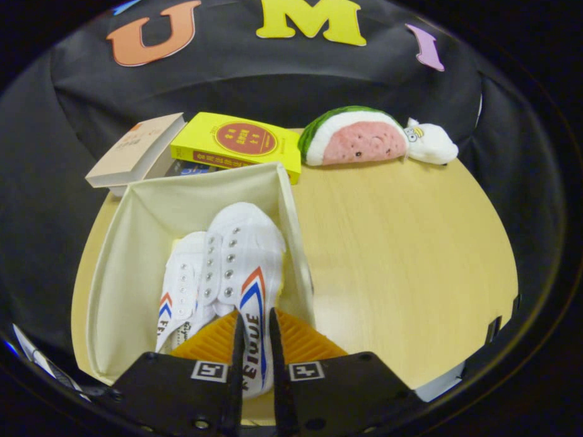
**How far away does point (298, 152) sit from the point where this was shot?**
41.9 cm

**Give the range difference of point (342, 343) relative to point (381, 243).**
-10.6 cm

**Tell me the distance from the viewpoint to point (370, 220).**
36.5 cm

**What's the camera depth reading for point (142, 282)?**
18.2 cm

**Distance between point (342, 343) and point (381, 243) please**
19.9 cm

